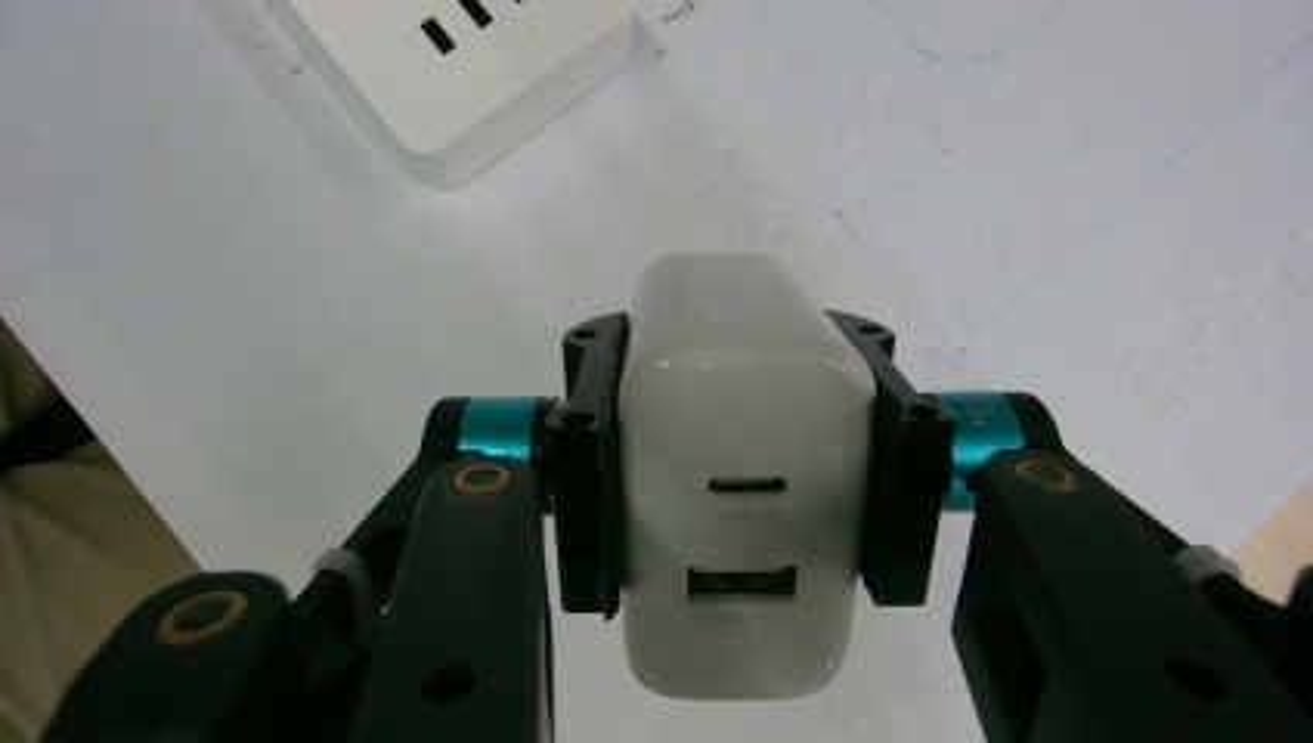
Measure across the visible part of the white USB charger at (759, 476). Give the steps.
Real span ≈ 3.1 cm
Edges: (623, 476), (865, 476)
Span in the image = 865 − 623 = 242 px
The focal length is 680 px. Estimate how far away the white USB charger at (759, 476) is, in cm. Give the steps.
Depth = focal length × real span ÷ span in the image = 680 × 3.1 ÷ 242 = 8.7 cm
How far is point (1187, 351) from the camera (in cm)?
24.5
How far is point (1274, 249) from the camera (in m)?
0.252
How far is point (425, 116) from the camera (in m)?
0.199
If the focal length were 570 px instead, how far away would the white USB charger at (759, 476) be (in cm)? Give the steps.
Depth = focal length × real span ÷ span in the image = 570 × 3.1 ÷ 242 = 7.3 cm
